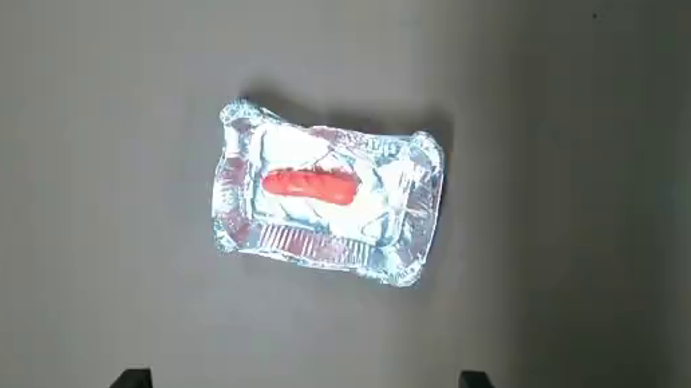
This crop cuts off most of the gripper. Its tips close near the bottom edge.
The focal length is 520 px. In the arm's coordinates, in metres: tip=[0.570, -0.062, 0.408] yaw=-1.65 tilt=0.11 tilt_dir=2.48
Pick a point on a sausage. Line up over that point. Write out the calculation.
Sausage: at (311, 186)
Spot straight below the gripper: (358, 178)
Error right in the picture ≈ -0.047 m
Error up in the picture ≈ -0.009 m
Picture right, in the arm's axes = (cos(yaw), sin(yaw)) = (cos(-1.65), sin(-1.65)) = (-0.079, -0.997)
Picture up, in the arm's axes = (-sin(yaw), cos(yaw)) = (0.997, -0.079)
Move = error right × picture right + error up × picture up = -0.047 × (-0.079, -0.997) + (-0.009) × (0.997, -0.079) = (-0.005, 0.048) m
Target = tip + move = (0.570, -0.062) + (-0.005, 0.048) = (0.565, -0.014) m
Length of the move = √((-0.005)² + 0.048²) = 0.048 m
Lined up before moving (within 0.02 m)? 0.048 ≥ 0.02, so no
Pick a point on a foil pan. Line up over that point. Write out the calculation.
Foil pan: at (236, 212)
Spot straight below the gripper: (358, 178)
Error right in the picture ≈ -0.123 m
Error up in the picture ≈ -0.033 m
Picture right, in the arm's axes = (cos(yaw), sin(yaw)) = (cos(-1.65), sin(-1.65)) = (-0.079, -0.997)
Picture up, in the arm's axes = (-sin(yaw), cos(yaw)) = (0.997, -0.079)
Move = error right × picture right + error up × picture up = -0.123 × (-0.079, -0.997) + (-0.033) × (0.997, -0.079) = (-0.023, 0.125) m
Target = tip + move = (0.570, -0.062) + (-0.023, 0.125) = (0.547, 0.063) m
Length of the move = √((-0.023)² + 0.125²) = 0.127 m
Lined up before moving (within 0.02 m)? 0.127 ≥ 0.02, so no
